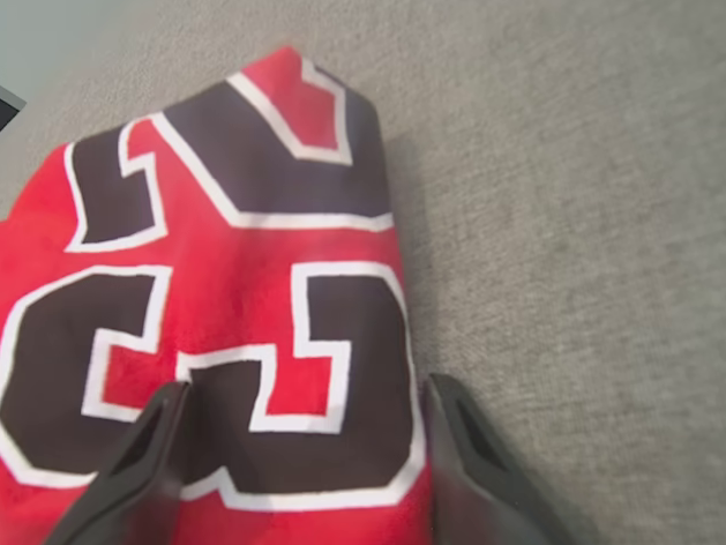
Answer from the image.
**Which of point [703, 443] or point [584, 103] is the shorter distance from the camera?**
point [703, 443]

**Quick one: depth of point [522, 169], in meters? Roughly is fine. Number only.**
0.12

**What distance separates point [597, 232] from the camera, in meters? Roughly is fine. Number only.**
0.10

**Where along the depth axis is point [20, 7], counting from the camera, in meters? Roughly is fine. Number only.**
0.67

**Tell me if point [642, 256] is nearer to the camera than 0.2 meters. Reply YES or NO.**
YES

